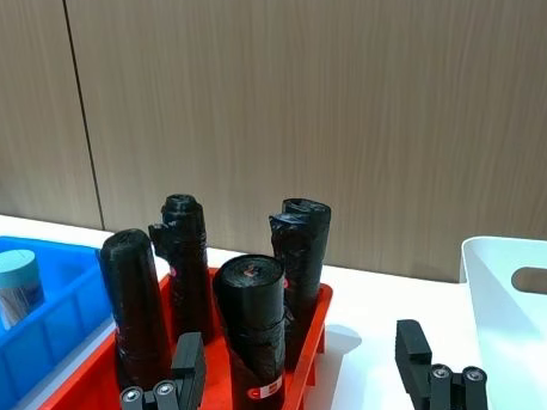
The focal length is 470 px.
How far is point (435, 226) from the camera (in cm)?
59.7
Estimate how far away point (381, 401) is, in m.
0.432
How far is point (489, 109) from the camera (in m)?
0.529
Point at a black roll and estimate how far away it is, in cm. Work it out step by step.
Location: (128, 269)
Endpoints: (114, 313), (160, 306)
Span in pixels = sqrt((160 - 114)**2 + (313 - 306)**2) = 47 px
Physical span ~ 3.6 cm
Distance from the camera = focal length * physical span / span in pixels = 470 * 3.6 / 47 = 36.0 cm
